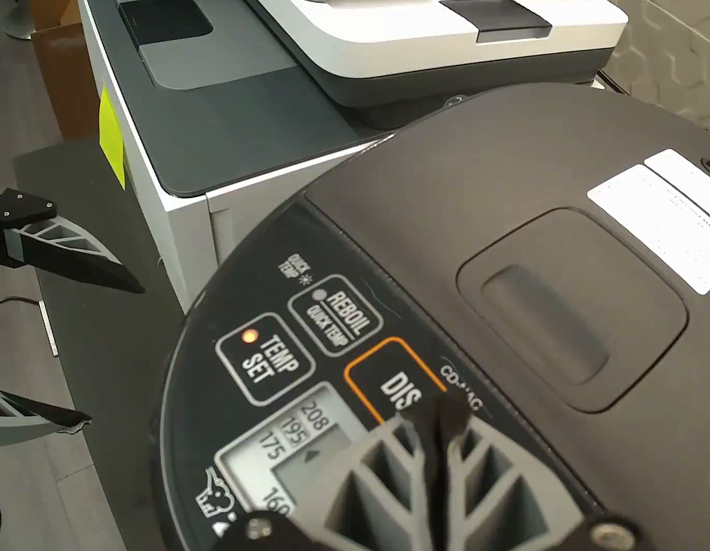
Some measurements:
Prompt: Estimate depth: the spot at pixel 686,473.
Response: 11.1 cm.

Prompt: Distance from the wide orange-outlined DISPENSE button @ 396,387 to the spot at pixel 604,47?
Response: 39.0 cm.

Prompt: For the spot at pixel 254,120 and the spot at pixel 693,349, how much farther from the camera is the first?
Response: 21.6 cm.

